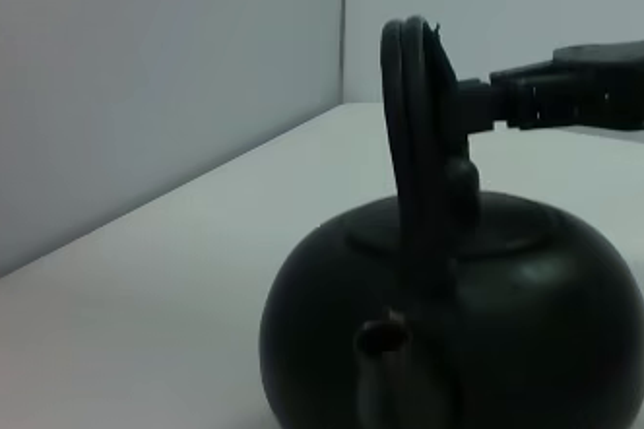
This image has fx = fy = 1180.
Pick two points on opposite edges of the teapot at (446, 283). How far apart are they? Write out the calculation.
Physical size: about 12.0 cm
Endpoints: (277, 421), (543, 204)
Size in pixels = sqrt((543 - 277)^2 + (421 - 204)^2) = 343 px
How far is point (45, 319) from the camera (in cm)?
53.3
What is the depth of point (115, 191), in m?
0.650
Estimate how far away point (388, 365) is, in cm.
34.7
